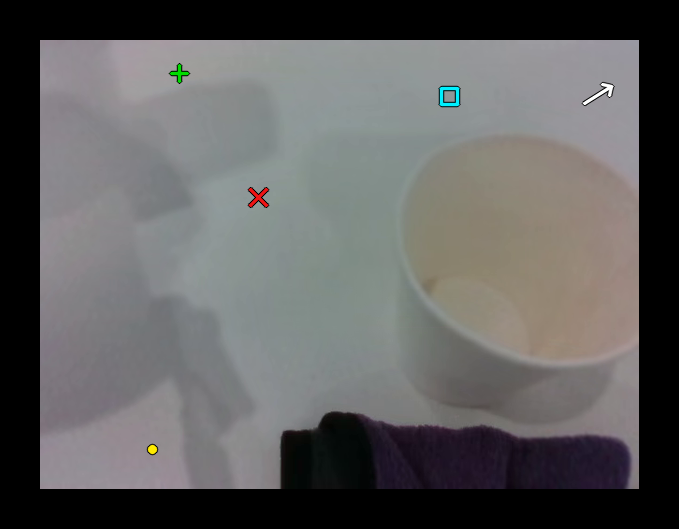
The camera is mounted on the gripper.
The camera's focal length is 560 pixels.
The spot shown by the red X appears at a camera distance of 275 millimeters.
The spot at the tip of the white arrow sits 325 millimeters from the camera.
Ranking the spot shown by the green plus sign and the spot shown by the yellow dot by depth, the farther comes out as the spot shown by the green plus sign.
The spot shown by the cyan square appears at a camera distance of 314 millimeters.
